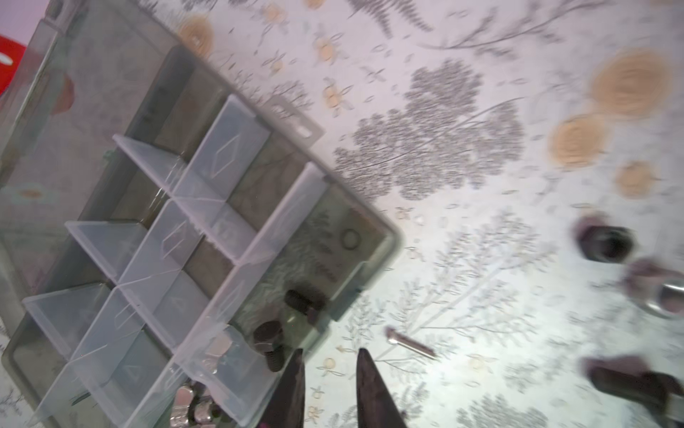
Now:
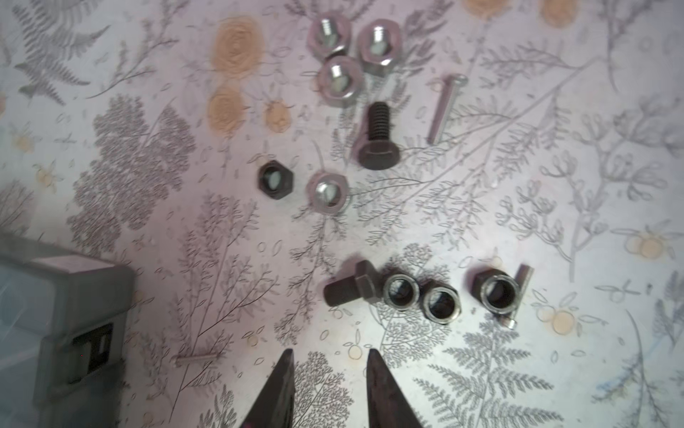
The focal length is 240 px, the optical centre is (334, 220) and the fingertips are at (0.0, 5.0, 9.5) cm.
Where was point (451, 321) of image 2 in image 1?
out of view
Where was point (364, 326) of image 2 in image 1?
[607, 420]
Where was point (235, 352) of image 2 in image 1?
[452, 363]
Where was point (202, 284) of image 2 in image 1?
[452, 286]
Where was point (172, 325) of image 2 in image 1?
[398, 303]
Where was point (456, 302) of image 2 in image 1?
out of view
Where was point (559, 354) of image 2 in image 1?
out of view
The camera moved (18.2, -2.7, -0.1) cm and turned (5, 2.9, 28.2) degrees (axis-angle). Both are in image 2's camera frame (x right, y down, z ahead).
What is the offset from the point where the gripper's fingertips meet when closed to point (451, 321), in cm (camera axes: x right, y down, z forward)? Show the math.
Match in image 1: out of view, so can't triangulate
Depth ≈ 13.4 cm
Right of the camera ≈ 6.5 cm
Down from the camera ≈ 5.3 cm
Offset = (right, down, depth) - fingertips = (6.5, 5.3, 13.4) - (0.0, 5.0, 9.5) = (6.5, 0.3, 3.9) cm
Between the fingers? no
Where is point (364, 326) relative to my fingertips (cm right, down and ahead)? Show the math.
Match in image 1: (607, 420)
Lens distortion: small
Without the rotation = (607, 420) rotated by (-5, -2.9, -28.2) degrees = (658, 289)
Parallax in x = 658 - 364 = 294 px
Pixels from centre = 658 - 334 = 324 px
Depth = (focal length × move right - pixels from centre × move ahead) / parallax = (240 × 18.2 - 324 × (-0.1)) / 294 = (4368 - (-32.4)) / 294 = 4400.4 / 294 = 15.0 cm
Right of the camera ≈ 1.9 cm
Down from the camera ≈ 6.2 cm
Offset = (right, down, depth) - fingertips = (1.9, 6.2, 15.0) - (0.0, 5.0, 9.5) = (1.9, 1.2, 5.5) cm
Between the fingers? no
